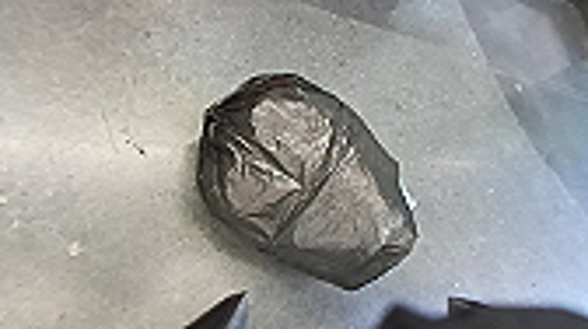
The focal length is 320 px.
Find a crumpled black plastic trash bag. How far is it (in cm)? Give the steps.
Position in the image: (306, 180)
Edge pixels: (208, 109), (412, 251)
Apparent span = √((412 - 208)² + (251 - 109)²) = 249 px
True span ≈ 36.6 cm
Depth = focal length · true span / apparent span = 320 · 36.6 / 249 = 47.0 cm
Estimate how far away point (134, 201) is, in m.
0.530
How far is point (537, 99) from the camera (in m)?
1.400
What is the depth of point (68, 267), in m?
0.465
